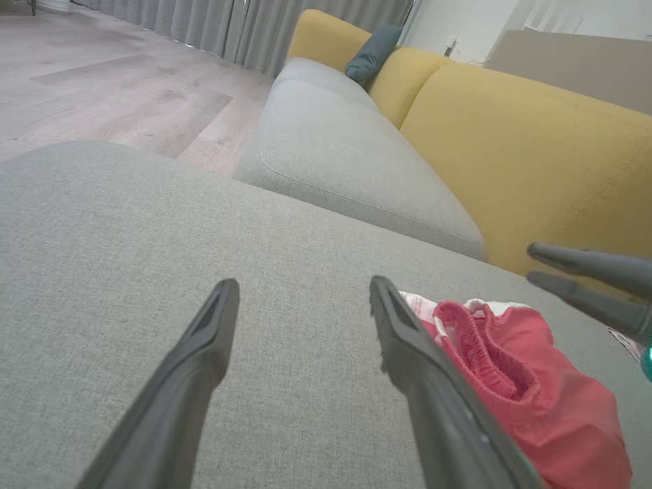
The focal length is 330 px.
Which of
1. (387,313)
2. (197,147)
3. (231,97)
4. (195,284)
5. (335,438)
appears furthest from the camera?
(231,97)

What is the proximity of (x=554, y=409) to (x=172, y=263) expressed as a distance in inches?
11.52

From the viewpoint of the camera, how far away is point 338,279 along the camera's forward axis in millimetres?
322

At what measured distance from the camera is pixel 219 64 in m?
2.99

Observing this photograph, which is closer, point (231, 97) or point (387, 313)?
point (387, 313)

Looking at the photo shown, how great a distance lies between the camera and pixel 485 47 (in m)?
1.75

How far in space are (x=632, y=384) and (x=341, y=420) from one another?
386mm

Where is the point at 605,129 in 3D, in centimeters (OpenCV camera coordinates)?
(52.6, -21.7, 64.9)

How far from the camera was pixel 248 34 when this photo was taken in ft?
10.72

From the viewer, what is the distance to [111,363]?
180 mm

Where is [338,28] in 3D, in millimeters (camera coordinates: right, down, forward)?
(90, -1592, 2498)

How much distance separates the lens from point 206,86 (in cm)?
220.7

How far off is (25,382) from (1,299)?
0.07m

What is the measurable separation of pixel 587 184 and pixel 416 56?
1.49 metres

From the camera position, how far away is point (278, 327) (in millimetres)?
247

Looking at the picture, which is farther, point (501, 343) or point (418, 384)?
point (501, 343)

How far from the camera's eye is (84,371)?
0.17 meters

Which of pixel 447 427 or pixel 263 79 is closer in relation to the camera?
pixel 447 427

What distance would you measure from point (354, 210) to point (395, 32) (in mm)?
2045

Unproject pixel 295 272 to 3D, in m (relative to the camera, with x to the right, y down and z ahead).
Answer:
(-0.029, 0.026, 0.307)

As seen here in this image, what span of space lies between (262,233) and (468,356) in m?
0.22

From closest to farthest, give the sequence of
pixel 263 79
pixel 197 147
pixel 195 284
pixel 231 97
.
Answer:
pixel 195 284 → pixel 197 147 → pixel 231 97 → pixel 263 79

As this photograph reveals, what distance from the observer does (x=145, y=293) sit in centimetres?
22.6
